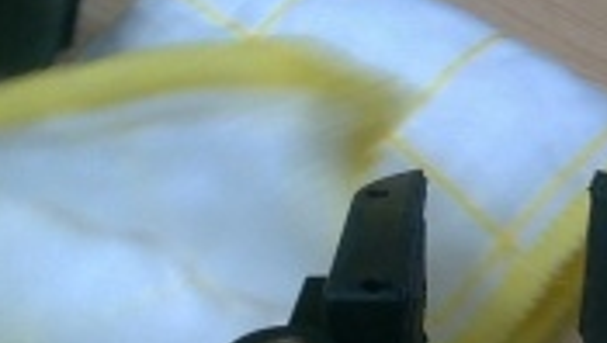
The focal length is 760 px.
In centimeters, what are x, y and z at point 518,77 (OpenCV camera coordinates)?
(4.4, -1.9, 14.9)

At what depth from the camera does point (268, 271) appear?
0.143 metres

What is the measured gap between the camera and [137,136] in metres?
0.176

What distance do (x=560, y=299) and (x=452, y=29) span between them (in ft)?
0.210

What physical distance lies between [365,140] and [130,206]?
54mm

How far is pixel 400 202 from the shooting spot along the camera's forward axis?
0.305 ft

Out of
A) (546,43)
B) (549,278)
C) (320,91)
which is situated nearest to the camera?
(549,278)

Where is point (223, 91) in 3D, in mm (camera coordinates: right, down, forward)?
(-16, -17, 169)

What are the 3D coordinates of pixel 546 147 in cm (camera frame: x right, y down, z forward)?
(4.6, -0.5, 13.9)

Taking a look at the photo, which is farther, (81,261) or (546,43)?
(546,43)

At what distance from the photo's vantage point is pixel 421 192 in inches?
3.82

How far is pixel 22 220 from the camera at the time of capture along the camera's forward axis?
181 millimetres

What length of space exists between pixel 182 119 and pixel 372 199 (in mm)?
86

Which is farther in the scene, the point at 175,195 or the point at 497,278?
the point at 175,195

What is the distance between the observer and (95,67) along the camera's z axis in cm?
18.0

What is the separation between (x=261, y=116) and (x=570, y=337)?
0.079 m

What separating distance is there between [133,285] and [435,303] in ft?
0.216

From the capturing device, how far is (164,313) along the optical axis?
153 mm

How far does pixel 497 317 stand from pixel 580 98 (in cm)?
4.8

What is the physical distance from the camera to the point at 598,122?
0.140 metres

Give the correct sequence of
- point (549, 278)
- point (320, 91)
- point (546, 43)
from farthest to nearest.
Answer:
point (546, 43), point (320, 91), point (549, 278)

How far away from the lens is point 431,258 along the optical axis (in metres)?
0.134

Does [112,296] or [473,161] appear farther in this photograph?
[112,296]
